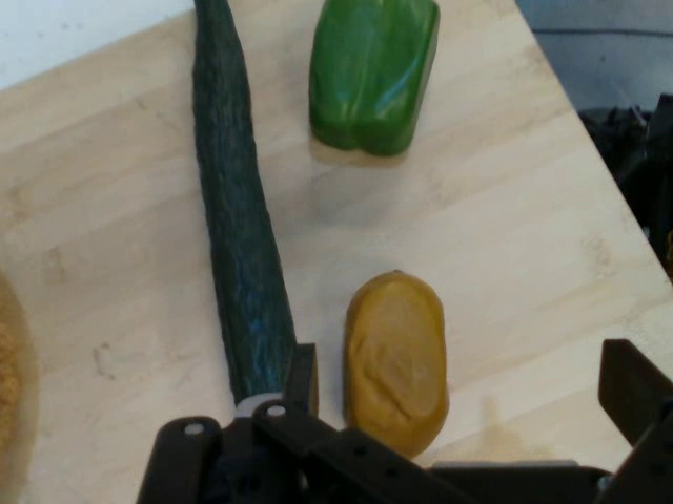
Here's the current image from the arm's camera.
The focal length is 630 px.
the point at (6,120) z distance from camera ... 16 in
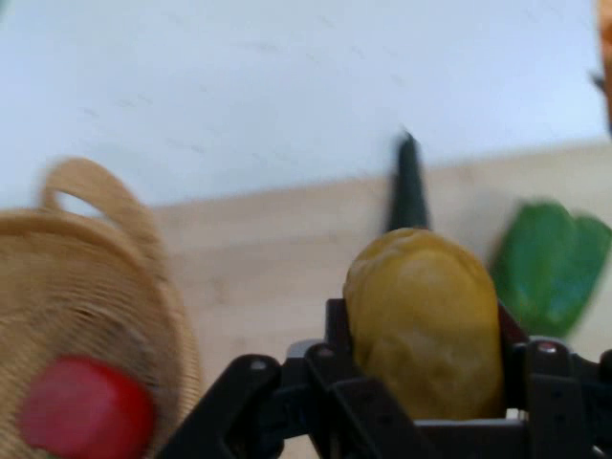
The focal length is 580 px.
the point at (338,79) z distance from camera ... 21 in
